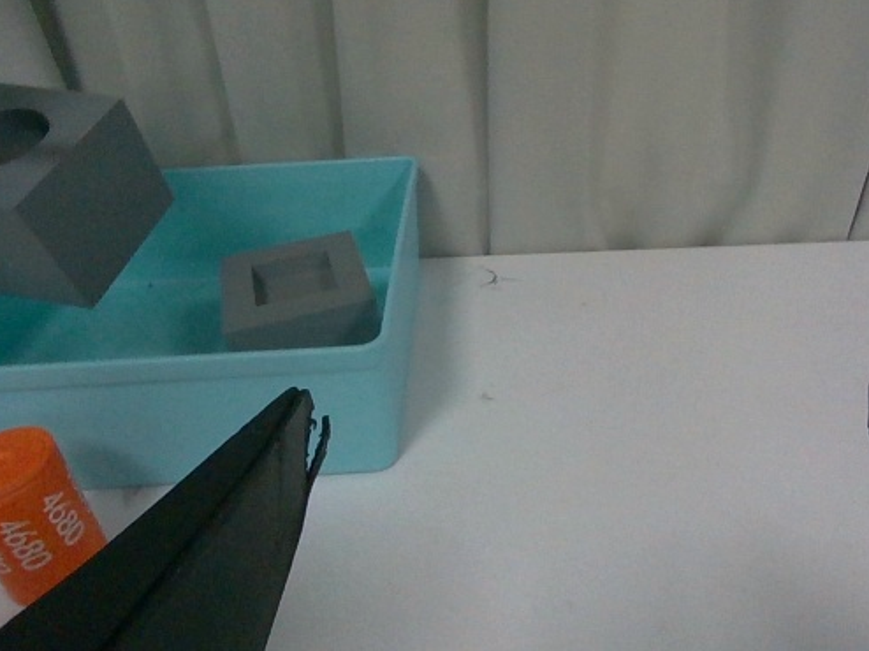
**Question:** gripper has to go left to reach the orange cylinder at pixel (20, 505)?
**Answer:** yes

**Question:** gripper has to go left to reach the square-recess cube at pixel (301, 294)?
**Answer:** yes

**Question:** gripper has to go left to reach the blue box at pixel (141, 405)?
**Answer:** yes

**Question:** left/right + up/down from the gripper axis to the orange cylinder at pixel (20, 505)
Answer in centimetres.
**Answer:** left: 23.2 cm; down: 19.3 cm

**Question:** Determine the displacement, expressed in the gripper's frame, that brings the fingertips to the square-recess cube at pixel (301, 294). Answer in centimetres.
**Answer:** left: 14.3 cm; down: 18.5 cm; forward: 29.1 cm

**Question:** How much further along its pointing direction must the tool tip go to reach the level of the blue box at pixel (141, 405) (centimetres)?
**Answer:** around 19.8 cm

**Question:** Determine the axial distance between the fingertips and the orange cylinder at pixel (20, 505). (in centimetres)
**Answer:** around 13.4 cm

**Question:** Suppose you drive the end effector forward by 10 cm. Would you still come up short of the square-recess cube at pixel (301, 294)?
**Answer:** yes

